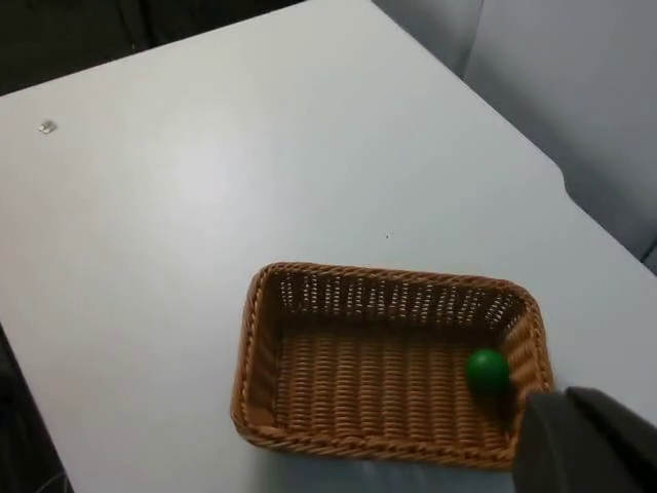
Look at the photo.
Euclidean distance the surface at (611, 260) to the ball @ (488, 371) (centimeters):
26
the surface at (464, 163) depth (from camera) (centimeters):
84
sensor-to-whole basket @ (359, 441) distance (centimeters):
55
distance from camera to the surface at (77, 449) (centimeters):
59
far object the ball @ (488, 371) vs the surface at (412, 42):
surface at (412, 42)
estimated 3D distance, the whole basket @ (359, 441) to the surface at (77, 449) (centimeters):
26
